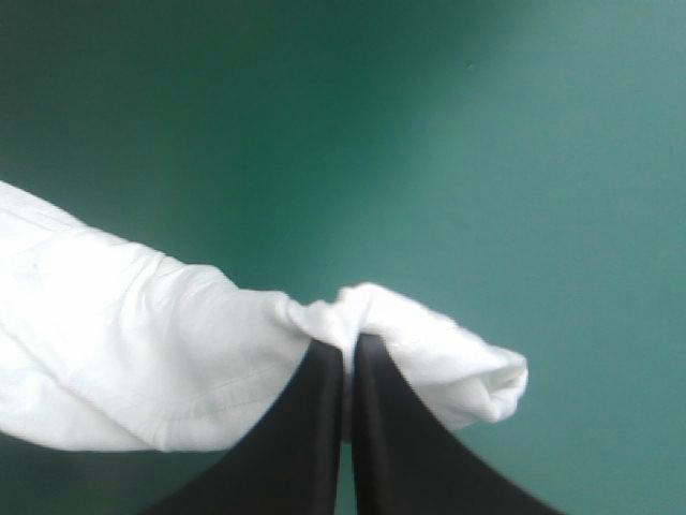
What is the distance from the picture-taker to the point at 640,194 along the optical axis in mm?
391

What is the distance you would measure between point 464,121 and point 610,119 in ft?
0.369

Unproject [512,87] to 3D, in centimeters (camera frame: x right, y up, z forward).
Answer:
(14.5, 12.3, 45.1)

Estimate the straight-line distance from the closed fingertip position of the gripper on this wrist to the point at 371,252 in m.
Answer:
0.272

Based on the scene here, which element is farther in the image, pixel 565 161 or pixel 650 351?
pixel 565 161

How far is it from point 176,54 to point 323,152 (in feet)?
0.637

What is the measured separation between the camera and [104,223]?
0.433 metres

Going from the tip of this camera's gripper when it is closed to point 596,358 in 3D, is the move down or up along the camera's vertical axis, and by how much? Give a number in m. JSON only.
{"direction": "down", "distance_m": 0.048}

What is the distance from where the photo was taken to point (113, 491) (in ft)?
1.112

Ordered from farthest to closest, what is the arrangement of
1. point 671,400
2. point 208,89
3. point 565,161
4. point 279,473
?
point 208,89 → point 565,161 → point 671,400 → point 279,473

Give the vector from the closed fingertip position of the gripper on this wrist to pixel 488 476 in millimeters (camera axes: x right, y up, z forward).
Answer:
(17, 1, -54)

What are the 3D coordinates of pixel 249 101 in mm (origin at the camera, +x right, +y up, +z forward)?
(-84, 118, 478)

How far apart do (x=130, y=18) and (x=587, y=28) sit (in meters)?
0.443

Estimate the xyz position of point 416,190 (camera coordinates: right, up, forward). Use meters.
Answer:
(0.058, 0.033, 0.414)

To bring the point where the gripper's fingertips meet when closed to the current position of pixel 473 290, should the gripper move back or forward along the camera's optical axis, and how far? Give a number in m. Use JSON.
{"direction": "forward", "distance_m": 0.248}

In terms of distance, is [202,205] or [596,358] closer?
[596,358]

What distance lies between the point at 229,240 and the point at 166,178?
0.087 m

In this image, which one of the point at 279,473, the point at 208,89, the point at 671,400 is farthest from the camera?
the point at 208,89

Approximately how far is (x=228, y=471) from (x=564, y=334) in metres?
0.326

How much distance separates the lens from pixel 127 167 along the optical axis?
1.501 feet

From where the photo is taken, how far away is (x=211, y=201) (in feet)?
1.417

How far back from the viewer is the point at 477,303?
366mm

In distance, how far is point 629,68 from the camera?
44.6 centimetres

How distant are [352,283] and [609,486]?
197mm

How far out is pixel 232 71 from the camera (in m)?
0.497

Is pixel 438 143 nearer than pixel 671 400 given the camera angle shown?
No

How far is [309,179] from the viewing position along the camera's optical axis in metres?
0.431
